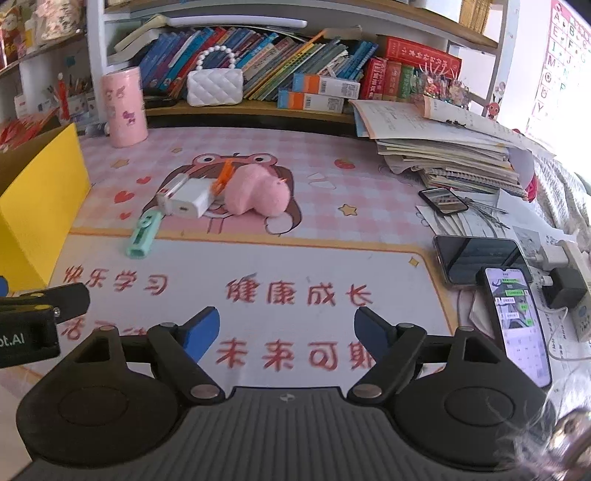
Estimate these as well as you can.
Prompt: Tell me how wide the pink plush toy is. Use m. Just the number.
Response: 0.078

Prompt: The pink plush toy and the white quilted purse: which one is nearer to the camera?
Response: pink plush toy

